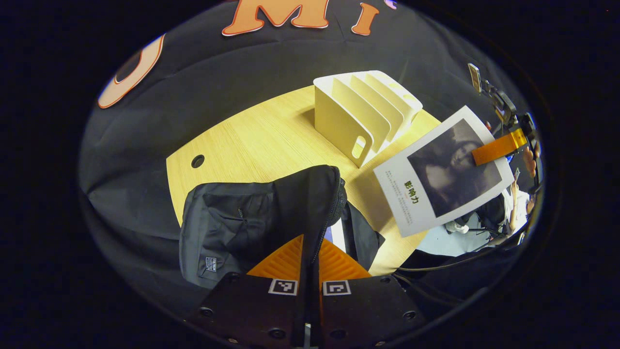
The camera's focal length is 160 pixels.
Q: Answer this for the image: the point at (377, 78) closer to the camera than the point at (252, 205)? Return a boolean.
A: false
Q: Determine the distance from the point at (377, 78) to the point at (314, 129). A rough figure will do.
A: 302 mm
Q: From this vantage point, how far off is the point at (267, 159)? A rough figure will do.
A: 404 mm
Q: please estimate depth for the point at (314, 129)
A rough figure will do.
A: 459 mm
Q: Find the depth of the point at (332, 91). A rough figure will do.
A: 362 mm
Q: Of the point at (351, 130) and the point at (252, 144), is the latter farther from the camera? Return a boolean.
A: true
